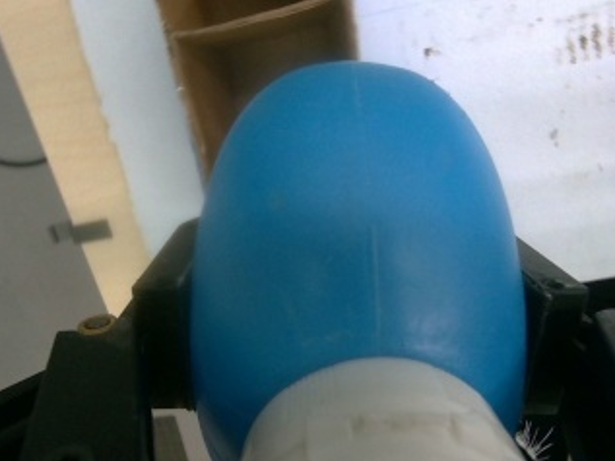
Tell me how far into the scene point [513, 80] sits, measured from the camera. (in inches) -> I'd estimate 15.1 in.
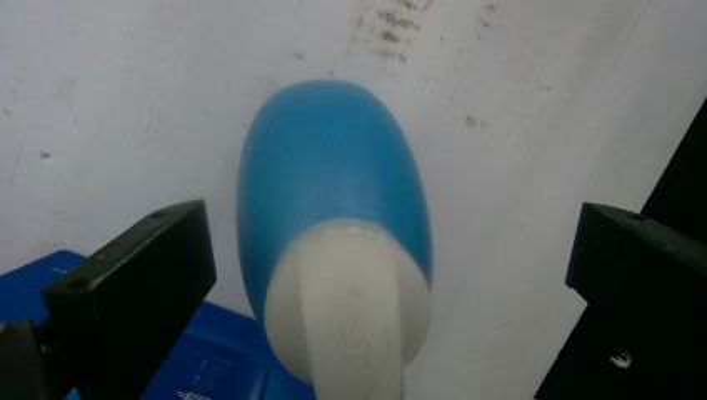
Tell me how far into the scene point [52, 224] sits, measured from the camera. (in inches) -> I'd estimate 9.4 in.
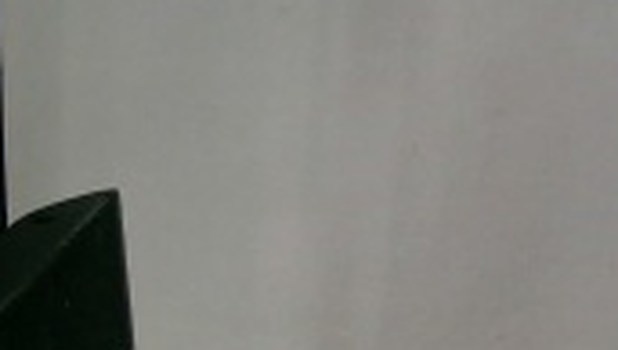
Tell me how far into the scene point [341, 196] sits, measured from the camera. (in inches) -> I'd estimate 8.7 in.
